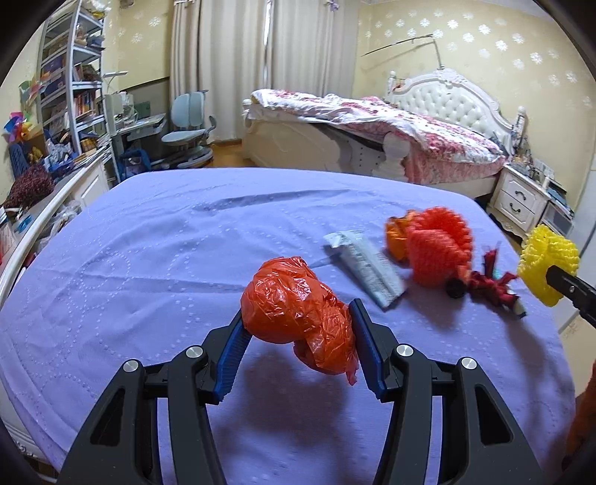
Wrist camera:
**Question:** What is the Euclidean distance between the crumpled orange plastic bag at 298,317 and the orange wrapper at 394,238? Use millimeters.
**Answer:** It's about 162 millimeters.

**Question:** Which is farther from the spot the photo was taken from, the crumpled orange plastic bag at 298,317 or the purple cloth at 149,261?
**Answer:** Farther: the purple cloth

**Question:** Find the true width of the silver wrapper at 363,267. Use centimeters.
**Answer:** roughly 3.1 centimeters

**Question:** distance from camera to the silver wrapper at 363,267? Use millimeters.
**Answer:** Close to 192 millimeters.

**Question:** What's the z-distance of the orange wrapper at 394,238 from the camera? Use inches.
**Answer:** 8.5 inches.

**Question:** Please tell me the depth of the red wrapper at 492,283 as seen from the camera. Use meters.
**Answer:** 0.172 meters.

